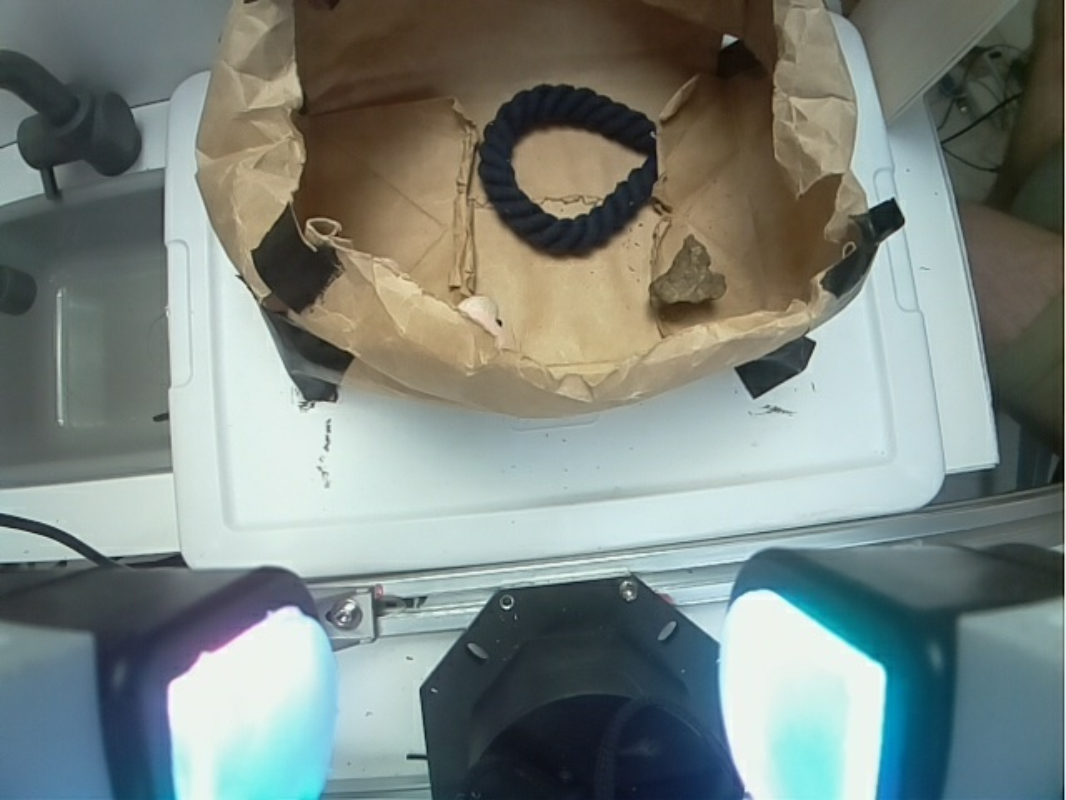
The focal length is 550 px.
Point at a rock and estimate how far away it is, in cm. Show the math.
Pixel: (687, 275)
Edge pixels: (663, 307), (710, 260)
Apparent size = sqrt((710 - 663)^2 + (307 - 260)^2) = 66 px
Actual size: about 3.2 cm
Depth = focal length * actual size / apparent size = 550 * 3.2 / 66 = 26.7 cm
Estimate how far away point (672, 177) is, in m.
0.28
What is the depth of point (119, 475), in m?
0.31
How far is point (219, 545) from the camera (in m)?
0.28
